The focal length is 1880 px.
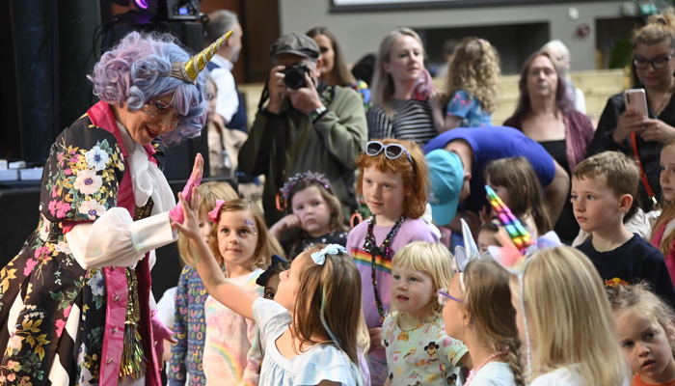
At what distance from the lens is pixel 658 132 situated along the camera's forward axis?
799 centimetres

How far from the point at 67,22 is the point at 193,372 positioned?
8.94 feet

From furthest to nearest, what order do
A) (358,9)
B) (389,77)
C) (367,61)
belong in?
(358,9) → (367,61) → (389,77)

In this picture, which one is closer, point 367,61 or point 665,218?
point 665,218

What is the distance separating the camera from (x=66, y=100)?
30.2ft

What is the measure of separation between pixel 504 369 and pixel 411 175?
7.64 feet

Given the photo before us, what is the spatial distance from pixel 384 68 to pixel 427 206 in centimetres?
233

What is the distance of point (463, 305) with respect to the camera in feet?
16.0

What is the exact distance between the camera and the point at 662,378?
5355 millimetres

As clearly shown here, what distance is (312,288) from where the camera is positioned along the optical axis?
537 centimetres

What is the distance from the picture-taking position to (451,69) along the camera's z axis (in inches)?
380

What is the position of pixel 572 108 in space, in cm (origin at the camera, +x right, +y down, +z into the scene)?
(118, -42, 945)

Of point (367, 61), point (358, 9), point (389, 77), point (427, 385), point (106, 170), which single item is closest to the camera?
point (106, 170)

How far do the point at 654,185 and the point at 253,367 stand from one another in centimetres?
261

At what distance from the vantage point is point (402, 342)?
6187 mm

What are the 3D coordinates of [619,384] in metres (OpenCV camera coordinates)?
(0.63, 0.43, 4.23)

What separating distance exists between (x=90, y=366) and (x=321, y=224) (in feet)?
9.83

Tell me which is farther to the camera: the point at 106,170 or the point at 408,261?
the point at 408,261

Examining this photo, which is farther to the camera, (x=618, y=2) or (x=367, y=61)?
(x=618, y=2)

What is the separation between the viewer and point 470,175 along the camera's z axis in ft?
27.0

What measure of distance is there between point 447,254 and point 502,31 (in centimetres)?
1814

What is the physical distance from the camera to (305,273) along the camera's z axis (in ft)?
17.9

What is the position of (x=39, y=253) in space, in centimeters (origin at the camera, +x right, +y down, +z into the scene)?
(-82, 17, 516)
